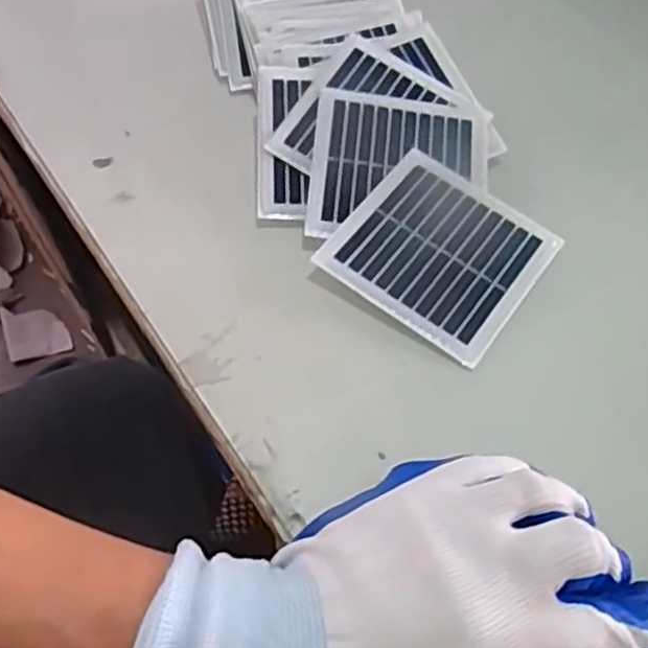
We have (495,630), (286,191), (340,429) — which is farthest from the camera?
(286,191)

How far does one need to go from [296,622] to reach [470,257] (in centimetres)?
20.7

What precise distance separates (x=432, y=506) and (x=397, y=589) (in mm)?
34

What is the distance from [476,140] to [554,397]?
0.26 metres

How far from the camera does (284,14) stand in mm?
460

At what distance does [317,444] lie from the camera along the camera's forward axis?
0.33m

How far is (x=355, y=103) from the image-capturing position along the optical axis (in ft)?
1.38

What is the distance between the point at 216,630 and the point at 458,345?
0.18m

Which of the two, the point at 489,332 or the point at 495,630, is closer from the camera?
the point at 495,630

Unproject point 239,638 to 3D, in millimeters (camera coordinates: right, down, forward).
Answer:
(-27, 102, 240)

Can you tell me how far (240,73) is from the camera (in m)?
0.47

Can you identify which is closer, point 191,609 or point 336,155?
point 191,609

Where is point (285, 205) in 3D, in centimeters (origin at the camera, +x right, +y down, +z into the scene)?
(-2.0, -6.3, 40.1)

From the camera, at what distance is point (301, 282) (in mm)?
381

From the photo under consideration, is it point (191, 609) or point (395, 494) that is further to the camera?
point (395, 494)

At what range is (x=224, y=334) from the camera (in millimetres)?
359

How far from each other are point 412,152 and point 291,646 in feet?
0.88

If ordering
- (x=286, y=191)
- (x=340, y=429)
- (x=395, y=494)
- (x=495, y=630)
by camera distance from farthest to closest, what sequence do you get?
(x=286, y=191)
(x=340, y=429)
(x=395, y=494)
(x=495, y=630)

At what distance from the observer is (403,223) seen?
1.266ft

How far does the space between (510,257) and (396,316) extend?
2.78 inches

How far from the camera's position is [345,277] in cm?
36.6

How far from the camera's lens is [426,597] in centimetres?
23.4

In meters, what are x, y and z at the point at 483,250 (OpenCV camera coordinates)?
(0.082, -0.038, 0.382)
